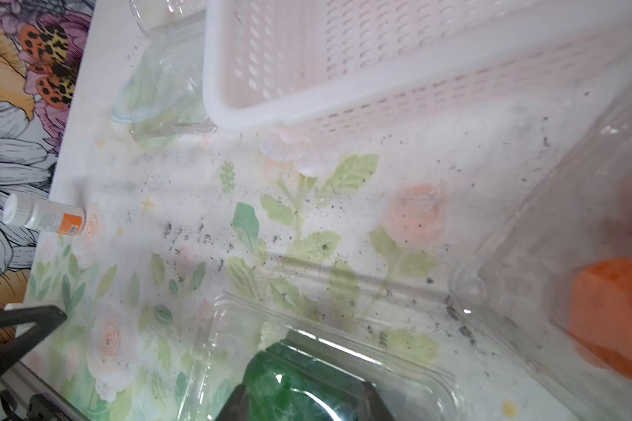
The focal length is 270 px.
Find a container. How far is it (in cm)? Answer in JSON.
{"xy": [328, 59], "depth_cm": 25.7}
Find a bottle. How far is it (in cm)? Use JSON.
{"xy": [35, 213], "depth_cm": 37.6}
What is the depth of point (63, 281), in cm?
43.2
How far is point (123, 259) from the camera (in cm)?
36.7
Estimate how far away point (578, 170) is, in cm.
16.5
